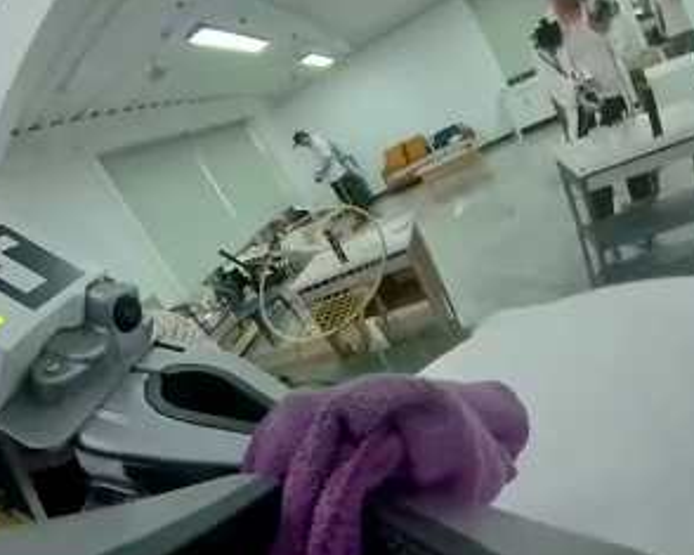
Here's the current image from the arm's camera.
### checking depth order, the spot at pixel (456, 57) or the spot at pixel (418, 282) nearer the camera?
the spot at pixel (418, 282)

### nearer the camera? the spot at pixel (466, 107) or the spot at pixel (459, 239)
the spot at pixel (459, 239)

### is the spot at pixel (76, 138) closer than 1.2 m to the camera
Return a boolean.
false

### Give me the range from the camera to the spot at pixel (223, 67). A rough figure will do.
approx. 3.7 m

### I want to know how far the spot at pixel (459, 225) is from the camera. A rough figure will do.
approx. 3.3 m

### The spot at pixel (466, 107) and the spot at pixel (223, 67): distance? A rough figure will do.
approx. 3.5 m

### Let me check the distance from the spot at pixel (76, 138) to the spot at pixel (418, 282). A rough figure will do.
approx. 3.4 m

